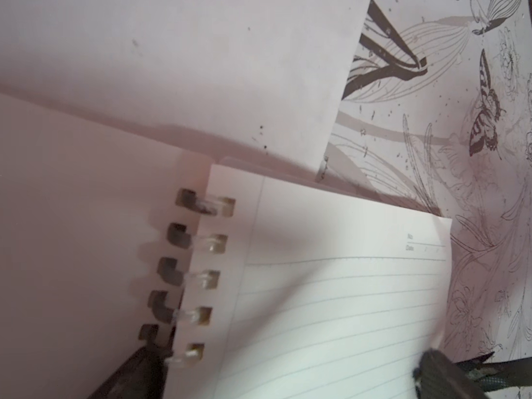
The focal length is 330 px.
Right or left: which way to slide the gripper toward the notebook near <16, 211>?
To reach the notebook near <16, 211>, the hand has to go left.
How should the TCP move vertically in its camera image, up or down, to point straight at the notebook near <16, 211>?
For the fingers to point right at the notebook near <16, 211>, the wrist-cam view says move up.
